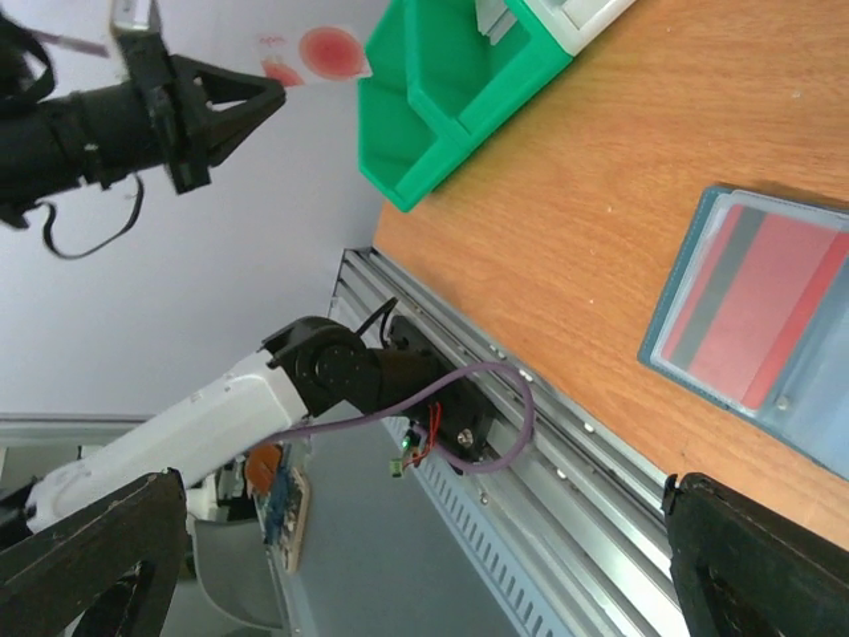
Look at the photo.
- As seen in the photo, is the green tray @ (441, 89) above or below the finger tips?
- above
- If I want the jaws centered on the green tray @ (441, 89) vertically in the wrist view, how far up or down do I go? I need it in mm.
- up: 52 mm
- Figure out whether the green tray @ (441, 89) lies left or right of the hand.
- right
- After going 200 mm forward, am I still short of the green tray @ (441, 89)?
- yes
